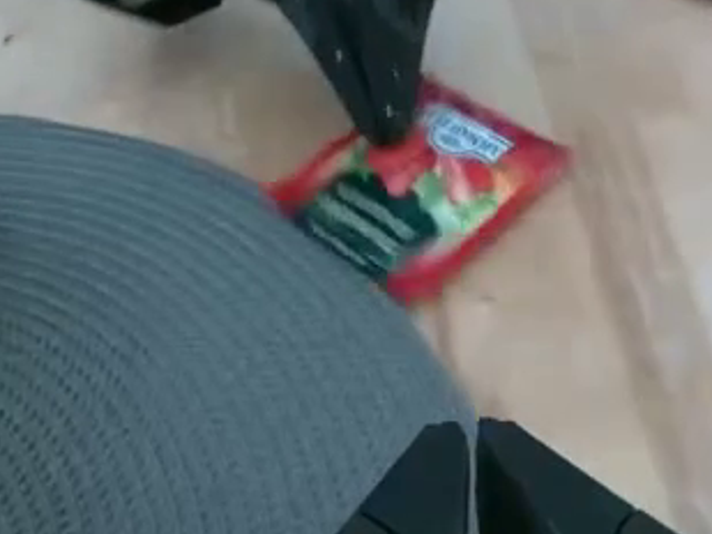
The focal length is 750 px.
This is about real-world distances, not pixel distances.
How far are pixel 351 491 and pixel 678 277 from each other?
11.0cm

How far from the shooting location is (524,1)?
0.30 m

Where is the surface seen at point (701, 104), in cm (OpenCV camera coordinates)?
(11.7, -5.5, 25.0)

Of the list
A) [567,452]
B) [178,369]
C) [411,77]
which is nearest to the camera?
[567,452]

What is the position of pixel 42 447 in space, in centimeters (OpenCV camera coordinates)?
(-8.5, 4.9, 20.3)

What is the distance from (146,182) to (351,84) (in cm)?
7.8

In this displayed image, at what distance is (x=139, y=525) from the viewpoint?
186 millimetres

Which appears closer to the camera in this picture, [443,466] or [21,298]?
[443,466]

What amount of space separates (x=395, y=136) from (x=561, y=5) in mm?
98

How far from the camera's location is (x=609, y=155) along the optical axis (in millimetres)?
242

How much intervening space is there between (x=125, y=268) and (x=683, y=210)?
0.571ft

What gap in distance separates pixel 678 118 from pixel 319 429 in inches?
6.25

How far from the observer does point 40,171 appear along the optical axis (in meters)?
0.27

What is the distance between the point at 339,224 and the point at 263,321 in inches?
1.58

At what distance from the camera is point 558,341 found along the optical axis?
0.661ft

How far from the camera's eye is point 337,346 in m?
0.21

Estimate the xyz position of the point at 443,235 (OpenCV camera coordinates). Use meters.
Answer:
(0.027, -0.009, 0.229)

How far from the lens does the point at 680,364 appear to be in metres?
0.19

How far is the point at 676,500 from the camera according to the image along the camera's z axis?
0.560 feet

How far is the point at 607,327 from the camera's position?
0.663 feet

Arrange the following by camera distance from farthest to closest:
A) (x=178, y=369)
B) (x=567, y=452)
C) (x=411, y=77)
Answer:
1. (x=411, y=77)
2. (x=178, y=369)
3. (x=567, y=452)

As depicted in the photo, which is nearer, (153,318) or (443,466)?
(443,466)

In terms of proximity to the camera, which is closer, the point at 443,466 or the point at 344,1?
the point at 443,466
